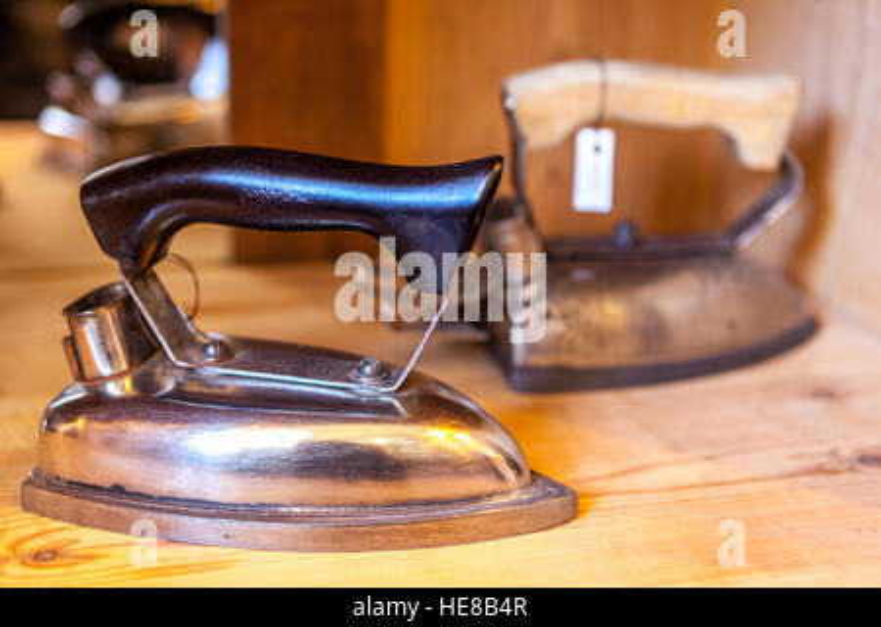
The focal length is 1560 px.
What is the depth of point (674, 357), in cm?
65.3
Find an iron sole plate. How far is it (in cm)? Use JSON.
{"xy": [308, 522], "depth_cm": 50.2}
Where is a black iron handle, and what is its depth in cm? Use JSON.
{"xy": [284, 198], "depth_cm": 51.3}
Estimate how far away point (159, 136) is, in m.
0.90
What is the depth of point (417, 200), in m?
0.51
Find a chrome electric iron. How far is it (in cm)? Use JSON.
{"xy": [273, 394], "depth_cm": 51.7}
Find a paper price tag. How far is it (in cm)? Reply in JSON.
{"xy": [594, 171], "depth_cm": 68.0}
